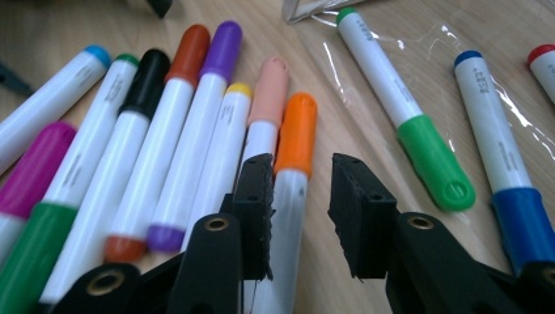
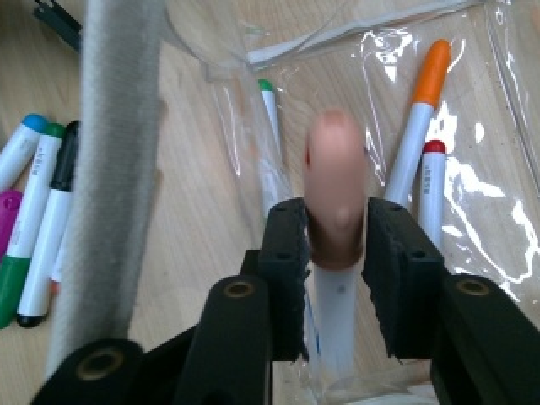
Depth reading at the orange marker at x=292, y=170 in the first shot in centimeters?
Approximately 12.6 cm
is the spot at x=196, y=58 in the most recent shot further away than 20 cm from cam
Yes
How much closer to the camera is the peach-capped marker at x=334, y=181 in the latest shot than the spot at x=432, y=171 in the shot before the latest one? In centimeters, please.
3.0 cm
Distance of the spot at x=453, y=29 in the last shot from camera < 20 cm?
No
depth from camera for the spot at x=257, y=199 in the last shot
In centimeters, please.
Approximately 24.8 cm
